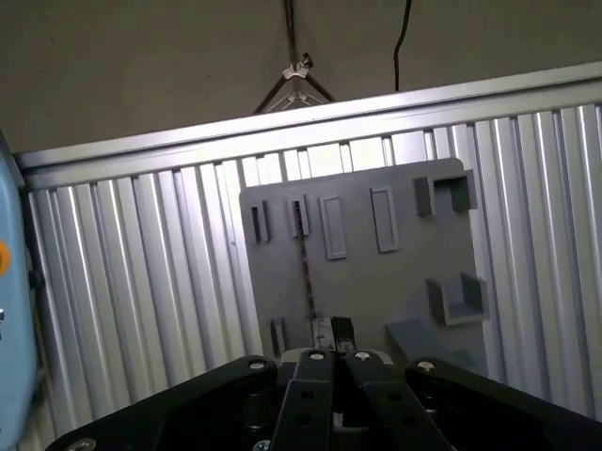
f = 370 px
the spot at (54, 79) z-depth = 44.1 inches
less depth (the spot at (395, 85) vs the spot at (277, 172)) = The spot at (277, 172)
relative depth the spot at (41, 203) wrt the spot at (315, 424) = 10.6 inches
